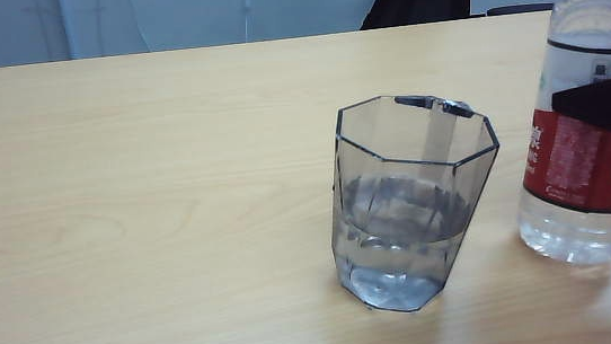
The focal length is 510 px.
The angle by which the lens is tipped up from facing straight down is 59°.
